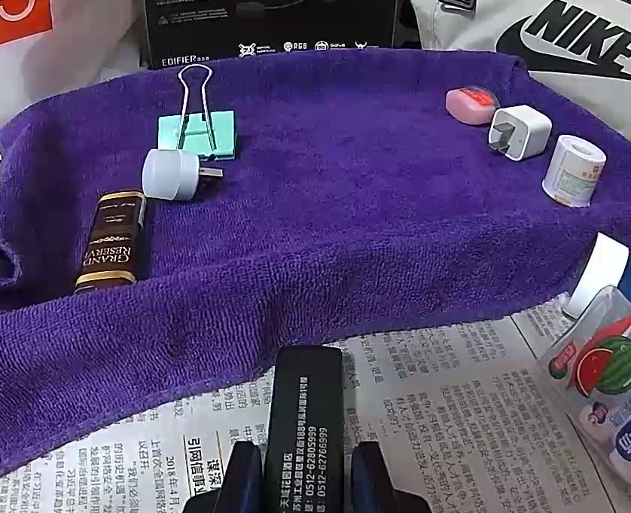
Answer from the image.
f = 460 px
The z-distance from the camera to the printed label at column 573, row 169 is 21 centimeters.
The z-distance from the camera to the spot at pixel column 296, row 358 is 13 centimeters.
In this image, the white cube charger at column 519, row 129 is behind the spread newspaper at column 464, row 419 by roughly 11 centimeters.
From the lens, the small pale round plug-in lamp at column 175, row 175 is about 19 centimeters away.
From the lens, the black swoosh at column 538, row 56 is about 32 centimeters away.
The range from the camera to the spot at pixel column 377, row 486 is 9 centimeters.
The camera's distance to the spot at pixel column 19, row 71 comes out to 25 centimeters.
